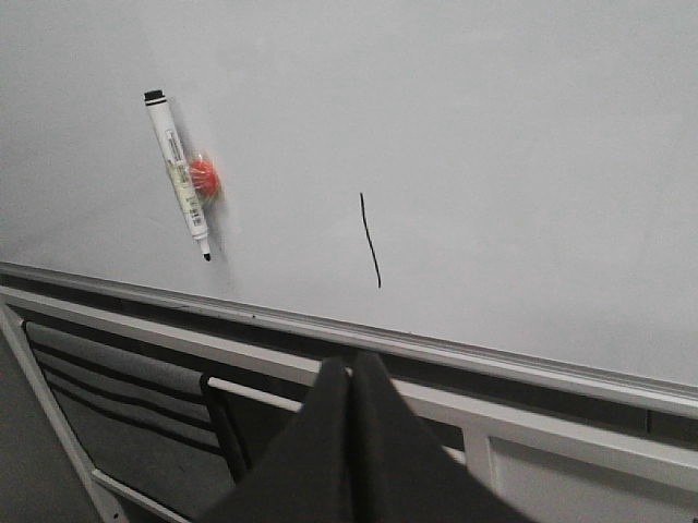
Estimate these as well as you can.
range point (365,81) to point (49,453) (inches) ... 40.2
measured depth of point (130,283) (inches) ... 22.2
larger camera distance point (261,308) or point (419,159) ... point (261,308)
farther from lens, point (49,453) or point (356,405) ... point (49,453)
